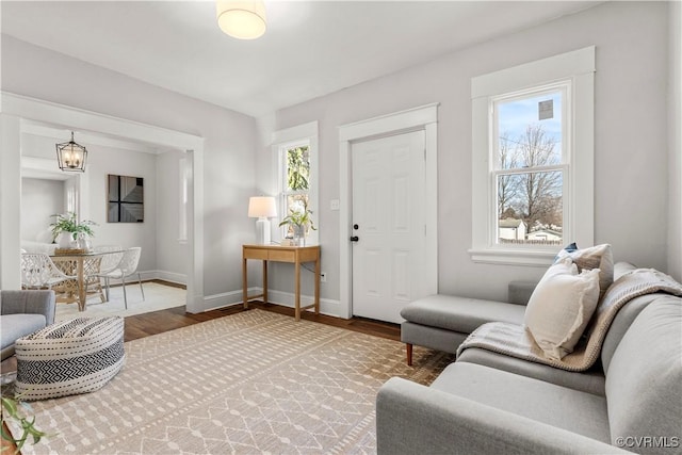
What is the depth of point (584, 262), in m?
1.597
